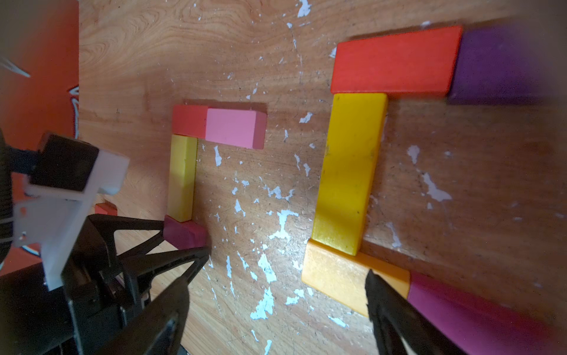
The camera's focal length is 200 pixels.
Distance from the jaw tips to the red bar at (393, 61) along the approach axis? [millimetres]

approx. 58 mm

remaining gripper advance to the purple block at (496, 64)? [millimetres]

approx. 34 mm

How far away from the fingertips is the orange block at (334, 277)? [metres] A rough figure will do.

approx. 0.05 m

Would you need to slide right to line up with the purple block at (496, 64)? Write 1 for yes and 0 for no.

1

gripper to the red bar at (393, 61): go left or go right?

right

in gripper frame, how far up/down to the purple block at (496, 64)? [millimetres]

up 89 mm

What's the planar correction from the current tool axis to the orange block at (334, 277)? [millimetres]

right 36 mm / down 24 mm

